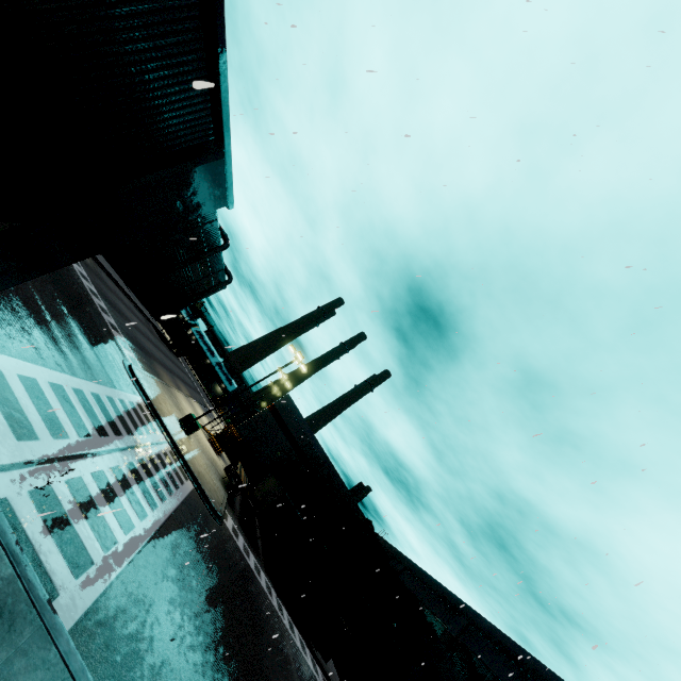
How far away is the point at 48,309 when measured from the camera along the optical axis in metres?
13.2

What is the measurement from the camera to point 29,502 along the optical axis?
6.24 metres

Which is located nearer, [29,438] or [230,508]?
[29,438]

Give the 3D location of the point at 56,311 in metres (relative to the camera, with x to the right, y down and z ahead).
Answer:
(-11.65, -1.20, 13.98)

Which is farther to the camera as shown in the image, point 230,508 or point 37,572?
point 230,508

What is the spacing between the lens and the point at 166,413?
2202 centimetres

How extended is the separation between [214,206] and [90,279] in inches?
1084

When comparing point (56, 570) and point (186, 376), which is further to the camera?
point (186, 376)

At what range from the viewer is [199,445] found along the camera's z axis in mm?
27594

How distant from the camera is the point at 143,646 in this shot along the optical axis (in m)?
6.95

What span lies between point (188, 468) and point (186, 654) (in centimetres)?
1207

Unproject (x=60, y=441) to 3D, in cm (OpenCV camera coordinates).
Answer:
(-697, 250, 846)

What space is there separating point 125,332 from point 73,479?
21.7m

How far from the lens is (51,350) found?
11172mm

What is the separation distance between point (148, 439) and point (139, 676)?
35.7ft

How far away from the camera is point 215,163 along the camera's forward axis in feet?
13.0

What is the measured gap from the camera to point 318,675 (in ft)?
70.5

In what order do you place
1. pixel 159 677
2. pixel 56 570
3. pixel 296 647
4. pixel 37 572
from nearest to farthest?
pixel 37 572 → pixel 56 570 → pixel 159 677 → pixel 296 647

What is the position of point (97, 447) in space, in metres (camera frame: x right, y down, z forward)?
(-7.31, 3.22, 10.24)

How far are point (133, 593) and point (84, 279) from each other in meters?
22.8

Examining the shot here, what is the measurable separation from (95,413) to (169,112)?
11.7 meters

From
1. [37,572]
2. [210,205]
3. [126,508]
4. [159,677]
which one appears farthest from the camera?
[126,508]

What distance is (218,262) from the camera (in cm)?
5988
